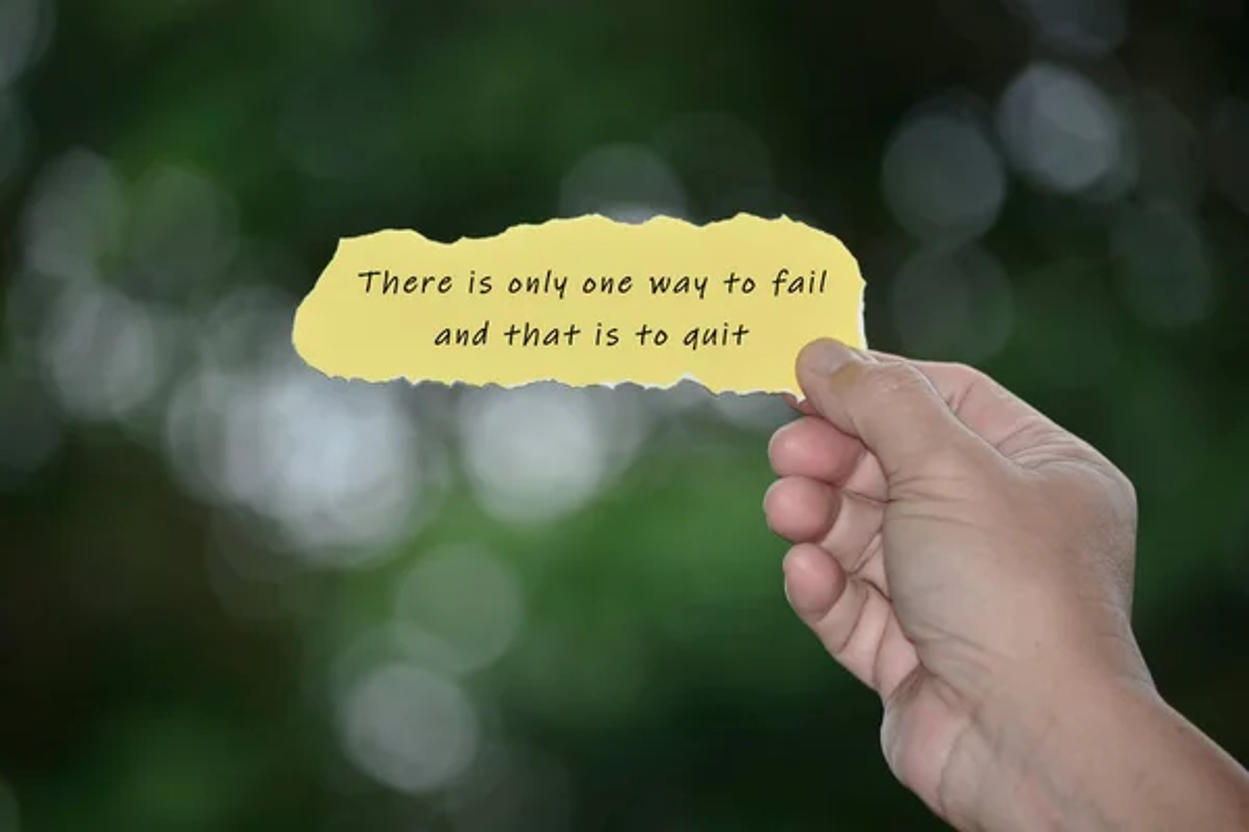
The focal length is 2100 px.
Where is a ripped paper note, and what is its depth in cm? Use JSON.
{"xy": [585, 306], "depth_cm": 63.4}
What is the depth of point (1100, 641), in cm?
58.1
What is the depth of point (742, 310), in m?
0.633
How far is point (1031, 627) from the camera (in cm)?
58.0
